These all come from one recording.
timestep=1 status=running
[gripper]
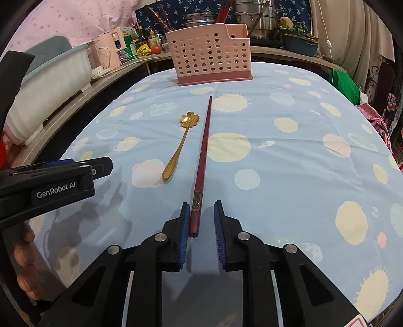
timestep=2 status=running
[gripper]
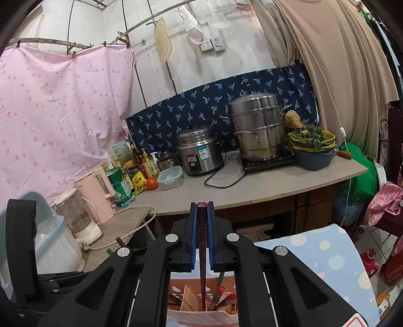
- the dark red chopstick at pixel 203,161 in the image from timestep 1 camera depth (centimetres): 16.3
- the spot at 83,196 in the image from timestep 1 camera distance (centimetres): 7.7
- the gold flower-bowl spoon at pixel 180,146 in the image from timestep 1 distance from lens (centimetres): 18.9
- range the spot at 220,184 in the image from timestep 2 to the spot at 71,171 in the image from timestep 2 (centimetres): 81.1
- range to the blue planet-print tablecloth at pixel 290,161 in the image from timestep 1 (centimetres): 14.8
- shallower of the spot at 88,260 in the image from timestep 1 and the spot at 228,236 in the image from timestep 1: spot at 228,236 in the image from timestep 1
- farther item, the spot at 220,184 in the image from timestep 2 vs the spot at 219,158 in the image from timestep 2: spot at 219,158 in the image from timestep 2
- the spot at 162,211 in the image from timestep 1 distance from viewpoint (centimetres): 13.5
